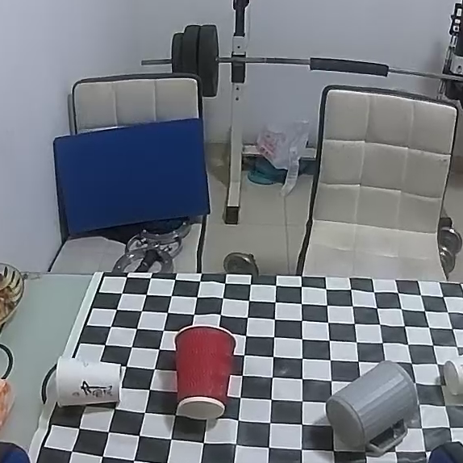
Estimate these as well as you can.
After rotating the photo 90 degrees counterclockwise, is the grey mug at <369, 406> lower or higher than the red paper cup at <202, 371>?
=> Higher
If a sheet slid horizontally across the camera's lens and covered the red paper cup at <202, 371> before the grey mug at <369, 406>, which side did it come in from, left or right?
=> Left
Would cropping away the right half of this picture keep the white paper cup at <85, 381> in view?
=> Yes
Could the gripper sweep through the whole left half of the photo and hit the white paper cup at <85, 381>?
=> Yes
